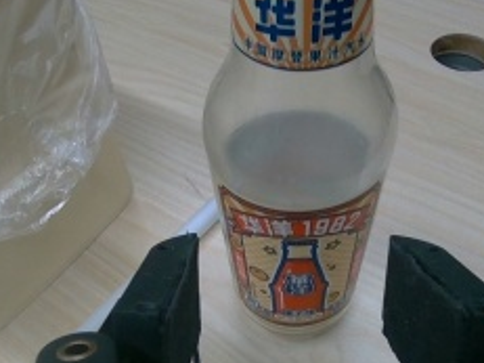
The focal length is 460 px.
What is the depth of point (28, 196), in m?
0.196
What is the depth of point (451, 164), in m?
0.286
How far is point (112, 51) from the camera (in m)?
0.382
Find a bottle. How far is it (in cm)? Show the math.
Location: (298, 185)
Edges: (208, 158), (388, 158)
Size in the image = 388 - 208 = 180 px
Actual size ≈ 5.6 cm
Distance = focal length × actual size / size in the image = 460 × 5.6 / 180 = 14.3 cm
